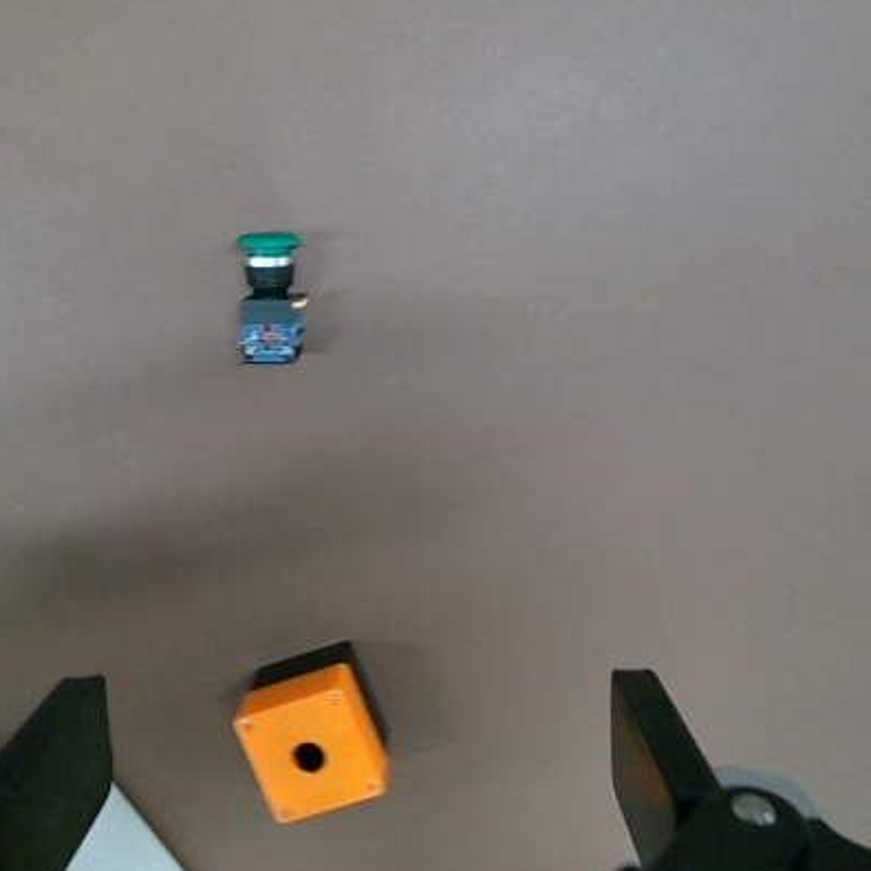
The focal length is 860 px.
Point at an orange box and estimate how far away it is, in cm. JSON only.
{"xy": [307, 719], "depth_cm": 52.8}
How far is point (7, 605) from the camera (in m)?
0.592
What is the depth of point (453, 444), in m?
0.556
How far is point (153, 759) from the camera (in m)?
0.609
